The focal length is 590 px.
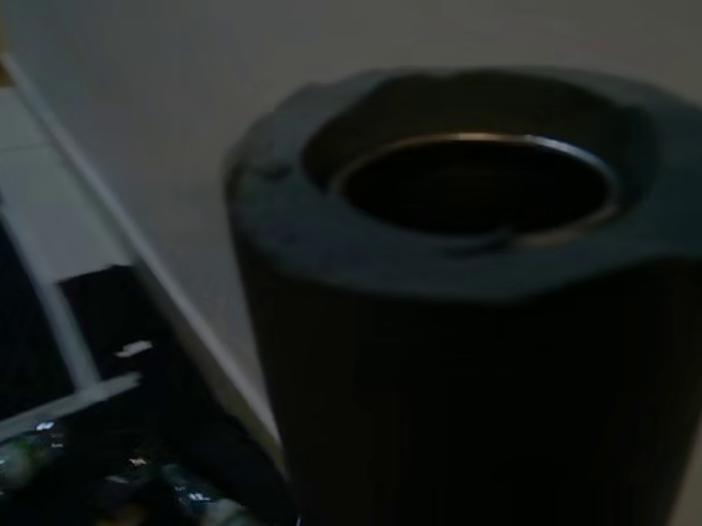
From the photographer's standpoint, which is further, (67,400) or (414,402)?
(67,400)

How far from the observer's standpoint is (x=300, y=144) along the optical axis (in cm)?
9.2

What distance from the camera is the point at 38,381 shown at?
2.974 ft

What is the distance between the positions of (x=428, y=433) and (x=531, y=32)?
1.117ft

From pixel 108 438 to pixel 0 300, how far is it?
0.355 meters

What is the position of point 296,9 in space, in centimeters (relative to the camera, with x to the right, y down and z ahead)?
(-4.7, -22.2, 52.1)

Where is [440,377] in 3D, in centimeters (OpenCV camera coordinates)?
(1.0, 1.2, 6.2)

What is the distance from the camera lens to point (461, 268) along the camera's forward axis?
0.062m

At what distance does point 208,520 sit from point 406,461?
0.756m

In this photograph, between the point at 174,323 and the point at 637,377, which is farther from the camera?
the point at 174,323

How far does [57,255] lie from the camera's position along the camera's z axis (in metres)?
1.129

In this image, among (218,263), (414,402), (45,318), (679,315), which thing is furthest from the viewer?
(45,318)

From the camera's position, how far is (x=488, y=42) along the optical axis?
37.7 centimetres

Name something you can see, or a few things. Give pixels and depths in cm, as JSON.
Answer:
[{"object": "dark broom handle", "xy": [483, 302], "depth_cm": 5.8}]

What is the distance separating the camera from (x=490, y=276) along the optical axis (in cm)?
6.1

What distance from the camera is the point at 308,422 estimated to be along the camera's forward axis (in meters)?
0.087

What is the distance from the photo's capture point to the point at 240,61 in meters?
0.620

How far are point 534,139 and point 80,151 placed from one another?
4.240 ft
